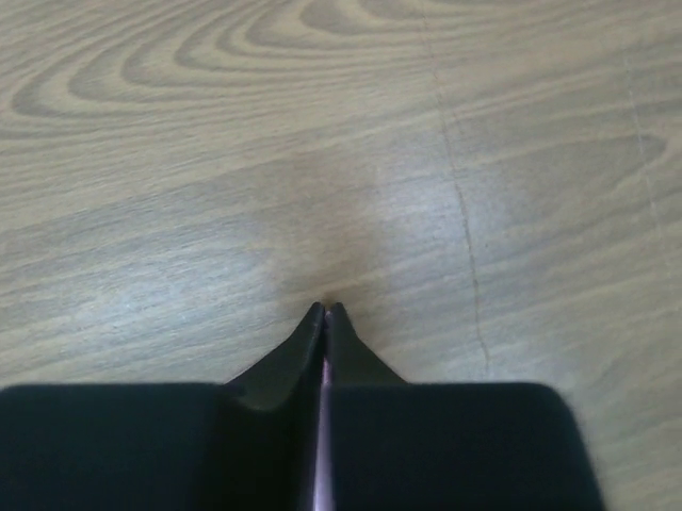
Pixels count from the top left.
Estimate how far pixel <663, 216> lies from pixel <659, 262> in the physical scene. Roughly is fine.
17 millimetres
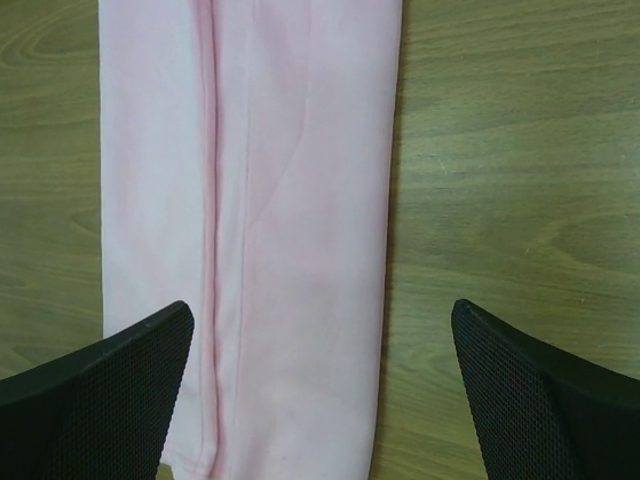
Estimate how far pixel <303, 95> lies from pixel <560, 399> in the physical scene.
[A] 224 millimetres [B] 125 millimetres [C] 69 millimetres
A
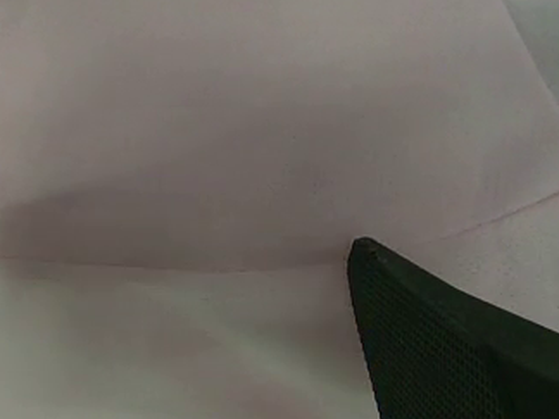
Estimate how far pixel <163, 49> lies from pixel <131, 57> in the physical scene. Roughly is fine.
8 millimetres
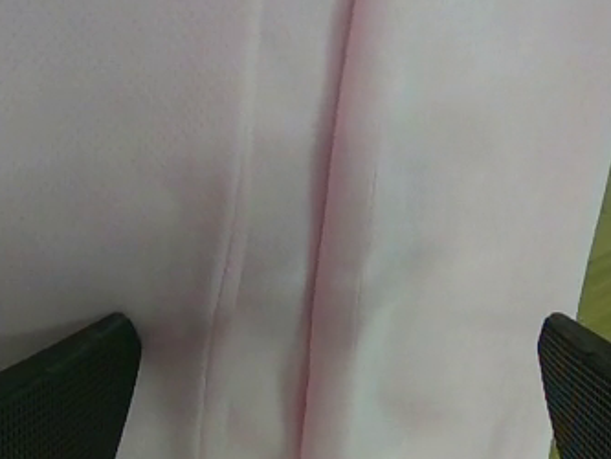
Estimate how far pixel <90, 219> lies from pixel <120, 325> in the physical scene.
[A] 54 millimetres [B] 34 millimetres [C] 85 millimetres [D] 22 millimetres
D
